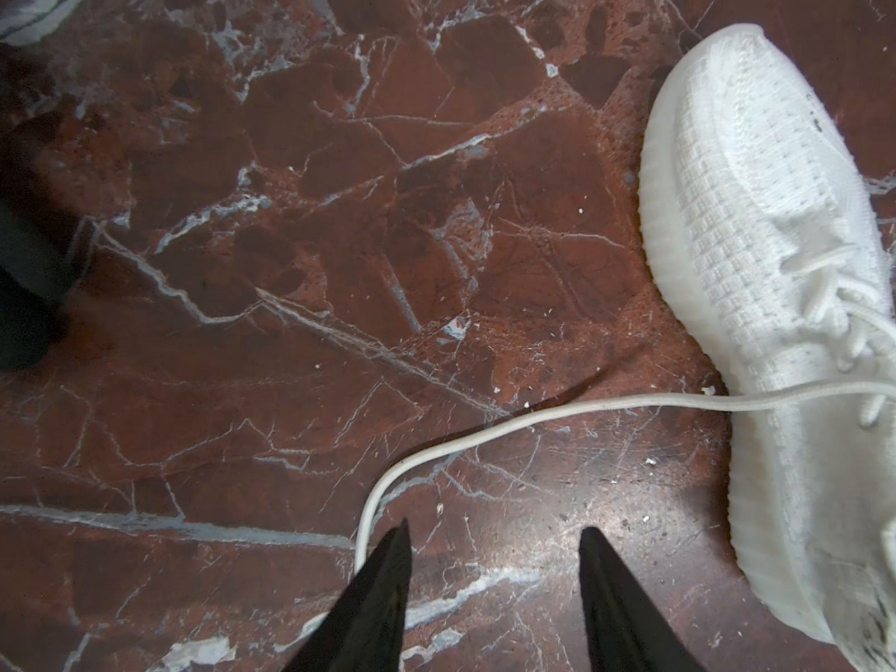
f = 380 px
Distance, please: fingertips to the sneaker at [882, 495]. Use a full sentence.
Right now, the sneaker at [882, 495] is 12.0cm from the gripper tips.
